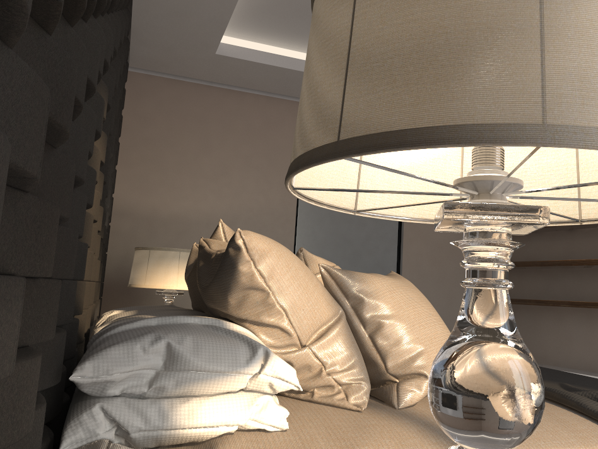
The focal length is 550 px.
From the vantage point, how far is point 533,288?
4825 millimetres

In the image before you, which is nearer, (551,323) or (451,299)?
(551,323)

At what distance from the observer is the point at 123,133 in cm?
431

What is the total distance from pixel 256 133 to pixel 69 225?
11.2ft

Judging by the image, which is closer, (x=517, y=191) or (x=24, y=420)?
(x=517, y=191)

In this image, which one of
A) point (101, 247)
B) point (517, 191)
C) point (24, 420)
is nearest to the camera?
point (517, 191)

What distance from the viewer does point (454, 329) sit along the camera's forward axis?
0.60m

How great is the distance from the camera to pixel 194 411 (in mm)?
1152

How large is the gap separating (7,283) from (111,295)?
3.81 m

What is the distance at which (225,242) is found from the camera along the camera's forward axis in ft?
6.28

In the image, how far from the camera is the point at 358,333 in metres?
1.56

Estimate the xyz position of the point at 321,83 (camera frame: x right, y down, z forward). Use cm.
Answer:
(2, -14, 53)

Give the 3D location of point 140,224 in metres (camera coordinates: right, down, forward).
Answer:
(-1.17, 0.00, 4.28)

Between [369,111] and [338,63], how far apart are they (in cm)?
7

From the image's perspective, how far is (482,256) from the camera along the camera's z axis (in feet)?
1.94

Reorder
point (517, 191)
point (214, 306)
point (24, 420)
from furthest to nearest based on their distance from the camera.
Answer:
point (214, 306) > point (24, 420) > point (517, 191)

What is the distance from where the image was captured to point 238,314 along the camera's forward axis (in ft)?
4.73

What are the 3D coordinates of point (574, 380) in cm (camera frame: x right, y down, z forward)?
(100, 57, 193)

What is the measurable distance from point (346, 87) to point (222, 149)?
409 centimetres

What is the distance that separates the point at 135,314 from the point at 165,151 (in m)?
2.59

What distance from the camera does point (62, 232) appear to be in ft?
3.56

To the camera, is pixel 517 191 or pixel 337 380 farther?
pixel 337 380

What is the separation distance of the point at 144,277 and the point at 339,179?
8.42ft
